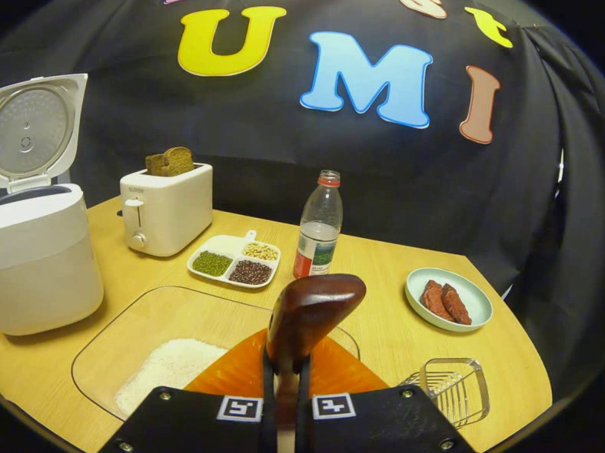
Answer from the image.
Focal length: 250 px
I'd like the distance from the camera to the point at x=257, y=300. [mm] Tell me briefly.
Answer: The point at x=257, y=300 appears at a camera distance of 371 mm.
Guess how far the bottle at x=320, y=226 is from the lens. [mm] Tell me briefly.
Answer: From where the picture was taken, the bottle at x=320, y=226 is about 354 mm away.
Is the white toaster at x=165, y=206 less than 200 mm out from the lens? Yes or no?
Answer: No
